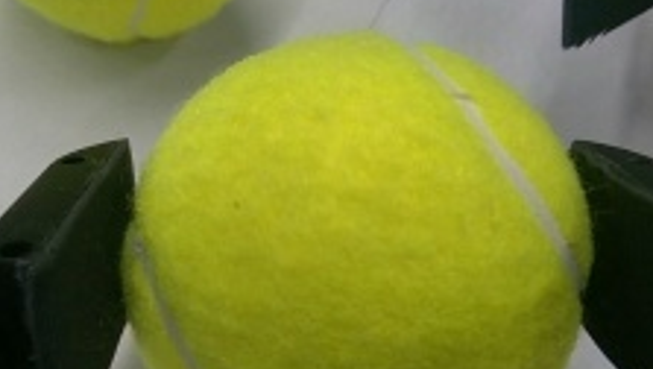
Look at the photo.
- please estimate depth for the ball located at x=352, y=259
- I'd say 0.073 m.
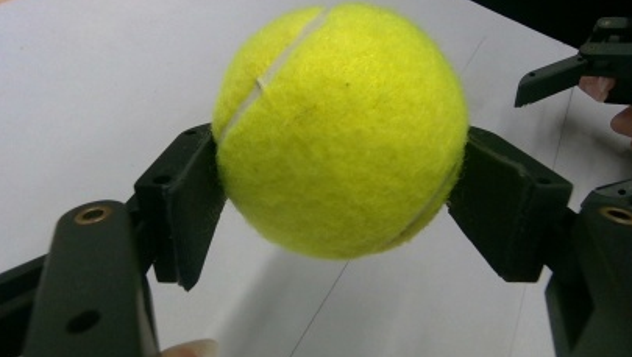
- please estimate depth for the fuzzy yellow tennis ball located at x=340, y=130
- I'd say 0.073 m.
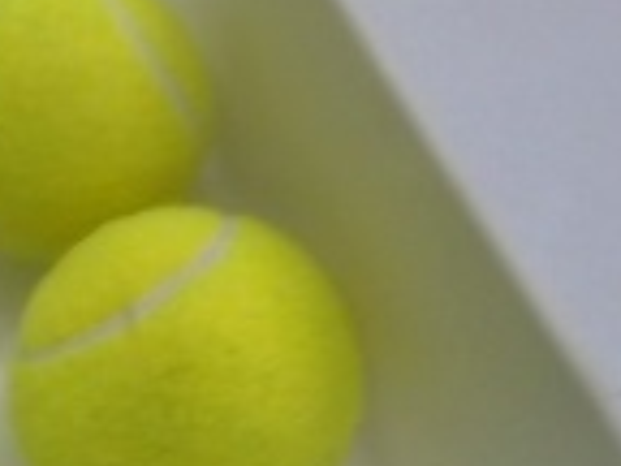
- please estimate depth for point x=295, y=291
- I'd say 0.172 m.
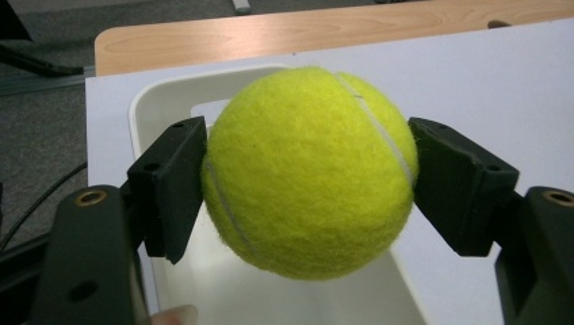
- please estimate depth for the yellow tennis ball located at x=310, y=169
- I'd say 0.074 m.
